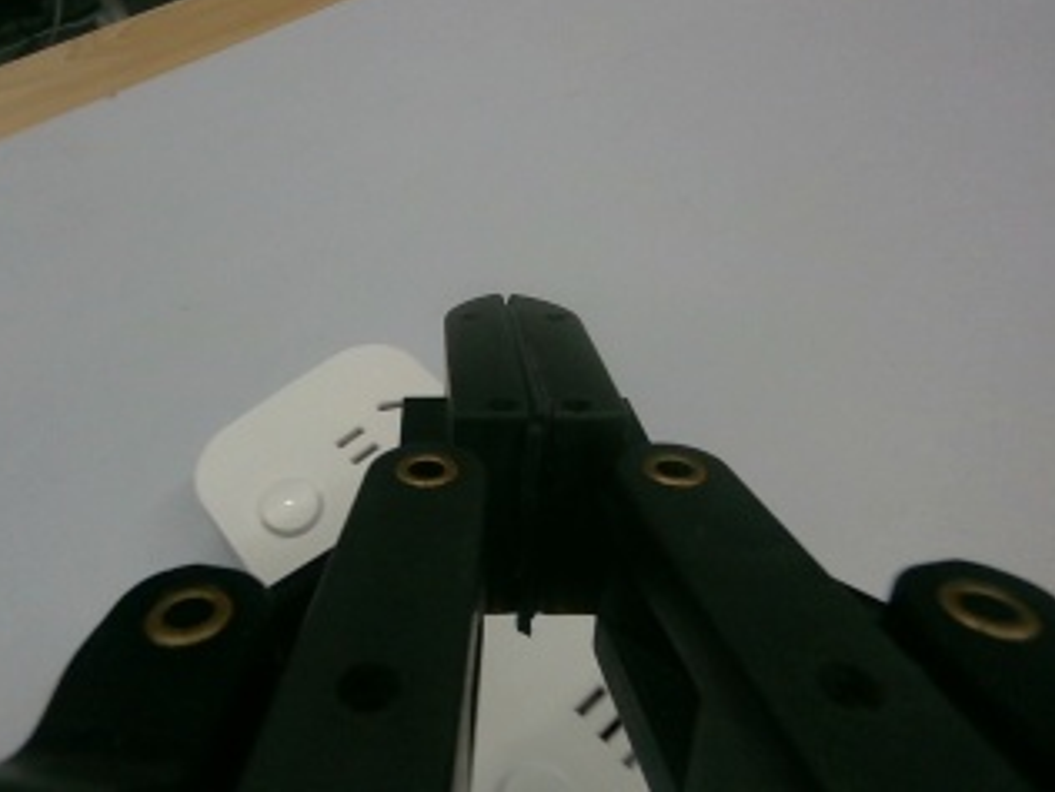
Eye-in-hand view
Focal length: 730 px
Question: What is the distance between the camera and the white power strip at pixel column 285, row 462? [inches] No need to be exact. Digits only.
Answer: 7

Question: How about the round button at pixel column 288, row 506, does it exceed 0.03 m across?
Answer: no

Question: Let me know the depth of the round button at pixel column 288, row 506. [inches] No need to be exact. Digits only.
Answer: 7

